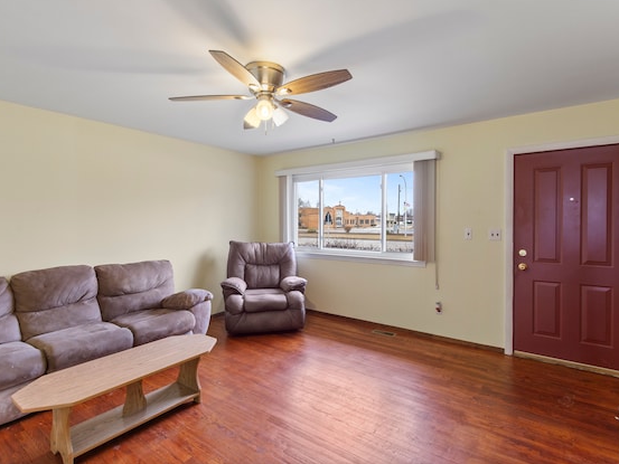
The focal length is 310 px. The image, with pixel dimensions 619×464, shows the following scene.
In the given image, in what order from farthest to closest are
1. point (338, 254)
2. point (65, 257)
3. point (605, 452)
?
point (338, 254)
point (65, 257)
point (605, 452)

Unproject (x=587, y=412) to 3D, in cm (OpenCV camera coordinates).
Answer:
(191, 124, 217)

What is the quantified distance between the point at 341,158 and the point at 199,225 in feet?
6.87

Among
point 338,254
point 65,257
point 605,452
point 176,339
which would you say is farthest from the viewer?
point 338,254

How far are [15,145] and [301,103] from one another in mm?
2566

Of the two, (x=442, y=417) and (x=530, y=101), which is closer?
(x=442, y=417)

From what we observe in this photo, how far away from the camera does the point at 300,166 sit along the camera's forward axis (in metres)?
4.55

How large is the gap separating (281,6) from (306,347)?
292cm

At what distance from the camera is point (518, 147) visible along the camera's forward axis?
3.01 metres

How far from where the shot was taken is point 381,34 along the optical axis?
171 cm

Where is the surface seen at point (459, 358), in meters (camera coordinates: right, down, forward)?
(1.45, 1.22, 3.04)

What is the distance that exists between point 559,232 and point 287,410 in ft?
9.21

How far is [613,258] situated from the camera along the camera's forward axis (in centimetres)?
264

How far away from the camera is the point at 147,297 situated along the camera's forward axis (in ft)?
10.8

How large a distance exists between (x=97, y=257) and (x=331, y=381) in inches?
104

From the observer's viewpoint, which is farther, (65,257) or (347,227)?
(347,227)

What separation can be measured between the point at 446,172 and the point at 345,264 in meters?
1.67

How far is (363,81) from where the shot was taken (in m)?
2.29

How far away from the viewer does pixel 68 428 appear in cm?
170

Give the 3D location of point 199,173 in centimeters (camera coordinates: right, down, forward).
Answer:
(-145, -77, 418)

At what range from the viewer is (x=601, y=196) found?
2676 mm

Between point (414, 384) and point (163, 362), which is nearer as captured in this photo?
point (163, 362)

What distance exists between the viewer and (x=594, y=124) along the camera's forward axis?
2.69m
